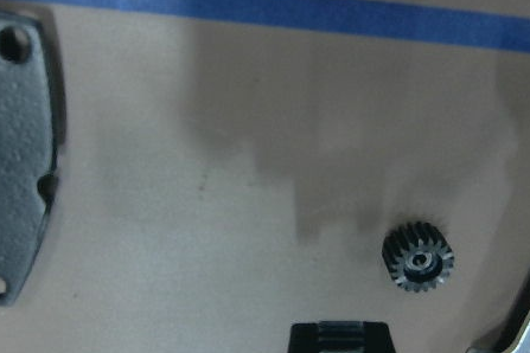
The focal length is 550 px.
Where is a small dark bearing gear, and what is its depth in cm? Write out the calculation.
Location: (417, 255)
Endpoints: (402, 225), (433, 287)
Size in the image = √((433 − 402)² + (287 − 225)²) = 69 px
Physical size ≈ 2.2 cm
Distance from the camera = focal length × physical size ÷ size in the image = 550 × 2.2 ÷ 69 = 17.5 cm
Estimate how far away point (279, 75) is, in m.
0.152
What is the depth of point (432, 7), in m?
0.149
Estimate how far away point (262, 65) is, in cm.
15.1
